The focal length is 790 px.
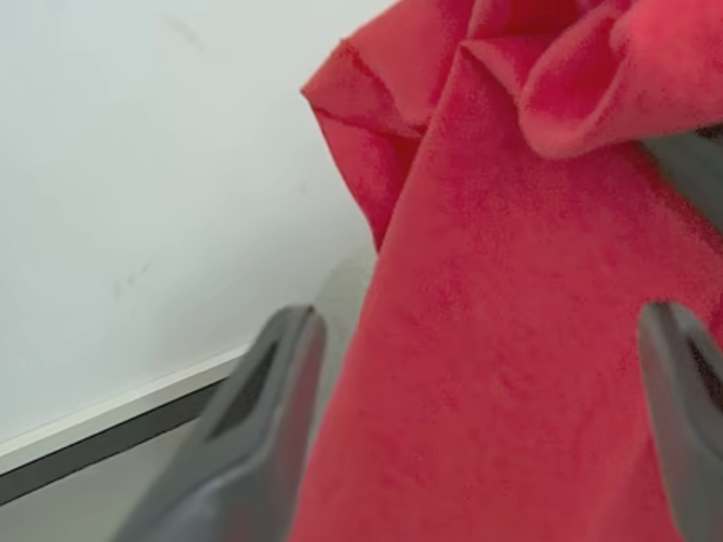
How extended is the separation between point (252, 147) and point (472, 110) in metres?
0.66

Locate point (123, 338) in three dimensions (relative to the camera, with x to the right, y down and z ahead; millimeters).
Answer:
(-231, 66, 807)

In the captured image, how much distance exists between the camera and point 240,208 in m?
0.83

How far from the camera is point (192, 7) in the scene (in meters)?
0.70

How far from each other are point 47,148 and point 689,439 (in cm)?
66.7

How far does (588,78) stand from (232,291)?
764 millimetres

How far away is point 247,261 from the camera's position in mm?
864

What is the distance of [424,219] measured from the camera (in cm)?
16.1

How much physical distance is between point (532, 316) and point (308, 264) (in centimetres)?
77.0

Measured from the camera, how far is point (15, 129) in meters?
0.65

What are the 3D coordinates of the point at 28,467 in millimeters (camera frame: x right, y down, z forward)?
(-315, 188, 792)

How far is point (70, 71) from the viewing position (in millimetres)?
655

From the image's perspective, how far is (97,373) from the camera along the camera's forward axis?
0.80 metres

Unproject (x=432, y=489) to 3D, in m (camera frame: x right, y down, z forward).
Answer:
(0.016, 0.049, 0.174)

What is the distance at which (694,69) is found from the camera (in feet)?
0.38

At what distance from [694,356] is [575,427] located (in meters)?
0.08

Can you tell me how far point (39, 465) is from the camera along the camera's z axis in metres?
0.80
